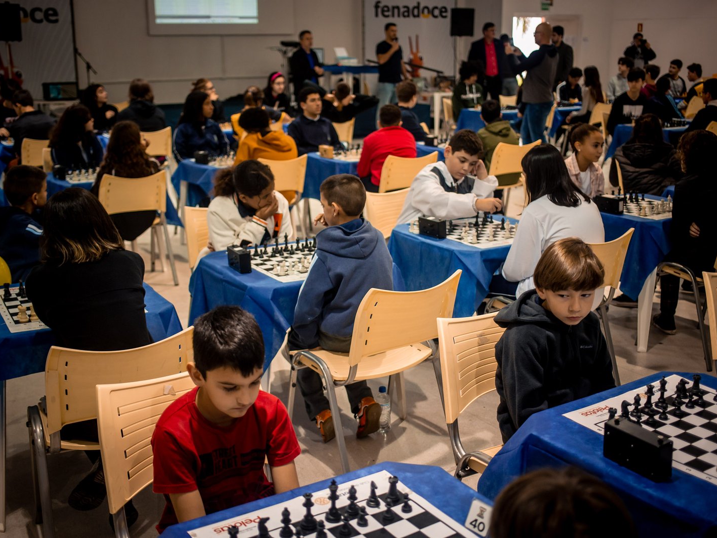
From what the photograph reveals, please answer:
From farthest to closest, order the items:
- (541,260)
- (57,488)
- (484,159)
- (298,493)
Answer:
(484,159), (57,488), (541,260), (298,493)

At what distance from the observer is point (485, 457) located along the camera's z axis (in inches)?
86.1

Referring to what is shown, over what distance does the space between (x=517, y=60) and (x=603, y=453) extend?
12178mm

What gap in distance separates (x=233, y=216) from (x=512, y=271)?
57.1 inches

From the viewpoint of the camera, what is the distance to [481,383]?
8.12 feet

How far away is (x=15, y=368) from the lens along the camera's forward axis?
259cm

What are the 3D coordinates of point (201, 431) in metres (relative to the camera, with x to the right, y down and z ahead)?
(-0.38, 0.39, 1.74)

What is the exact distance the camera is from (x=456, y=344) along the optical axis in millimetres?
2358

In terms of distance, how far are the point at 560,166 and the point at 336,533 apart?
2.43m

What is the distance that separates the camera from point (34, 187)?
11.3ft

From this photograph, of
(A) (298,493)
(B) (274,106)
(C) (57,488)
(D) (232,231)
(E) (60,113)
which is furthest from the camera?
(E) (60,113)

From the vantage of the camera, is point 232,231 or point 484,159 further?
point 484,159

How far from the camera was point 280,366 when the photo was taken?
4.19 metres

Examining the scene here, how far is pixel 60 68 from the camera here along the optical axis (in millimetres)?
12000

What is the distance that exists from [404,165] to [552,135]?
20.9 feet

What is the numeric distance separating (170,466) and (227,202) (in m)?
2.26

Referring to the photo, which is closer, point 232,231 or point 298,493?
point 298,493

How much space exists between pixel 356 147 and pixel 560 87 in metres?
6.22

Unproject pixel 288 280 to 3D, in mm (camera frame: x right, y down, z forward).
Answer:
(-303, 51, 3165)

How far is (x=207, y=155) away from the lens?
6.27 meters

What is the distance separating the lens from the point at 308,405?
3.34 meters

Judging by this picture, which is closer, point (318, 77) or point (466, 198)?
point (466, 198)

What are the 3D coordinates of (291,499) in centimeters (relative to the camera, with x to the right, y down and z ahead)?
(-14, 50, 157)
